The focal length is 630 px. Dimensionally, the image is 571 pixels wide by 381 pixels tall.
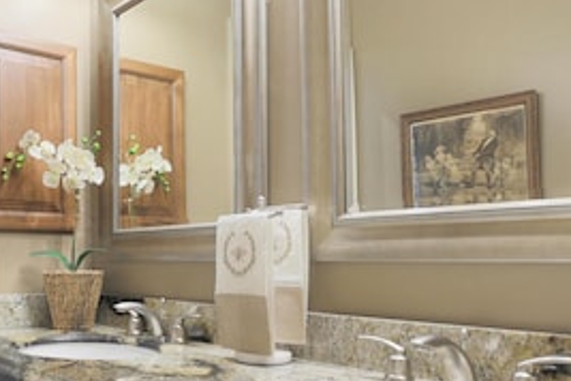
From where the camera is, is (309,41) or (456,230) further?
(309,41)

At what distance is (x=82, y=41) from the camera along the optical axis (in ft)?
6.88

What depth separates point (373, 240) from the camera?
130 centimetres

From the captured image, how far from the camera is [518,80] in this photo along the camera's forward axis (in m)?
1.16

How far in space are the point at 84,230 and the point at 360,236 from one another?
3.54 feet

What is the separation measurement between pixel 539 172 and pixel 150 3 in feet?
4.12

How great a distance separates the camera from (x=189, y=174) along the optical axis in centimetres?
175

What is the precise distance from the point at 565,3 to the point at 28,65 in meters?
1.46

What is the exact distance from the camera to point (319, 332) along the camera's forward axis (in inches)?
52.7

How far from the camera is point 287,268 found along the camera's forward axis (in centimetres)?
136

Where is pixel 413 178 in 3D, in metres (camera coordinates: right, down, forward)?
(0.23, -0.02, 1.27)

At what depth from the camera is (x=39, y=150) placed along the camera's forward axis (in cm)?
177

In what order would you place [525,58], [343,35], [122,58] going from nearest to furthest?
[525,58] → [343,35] → [122,58]

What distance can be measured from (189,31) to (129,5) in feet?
1.01

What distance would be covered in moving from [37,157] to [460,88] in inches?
45.9

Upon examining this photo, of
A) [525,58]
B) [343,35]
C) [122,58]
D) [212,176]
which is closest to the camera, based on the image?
[525,58]

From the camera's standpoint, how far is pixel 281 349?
136 centimetres

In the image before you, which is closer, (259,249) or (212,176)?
(259,249)

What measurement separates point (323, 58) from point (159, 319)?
0.81 metres

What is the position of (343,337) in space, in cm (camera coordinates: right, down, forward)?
(11, 30, 130)

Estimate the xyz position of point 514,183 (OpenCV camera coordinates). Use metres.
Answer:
(0.36, 0.00, 1.14)

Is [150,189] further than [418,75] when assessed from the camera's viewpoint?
Yes

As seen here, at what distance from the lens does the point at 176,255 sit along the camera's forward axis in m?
1.73
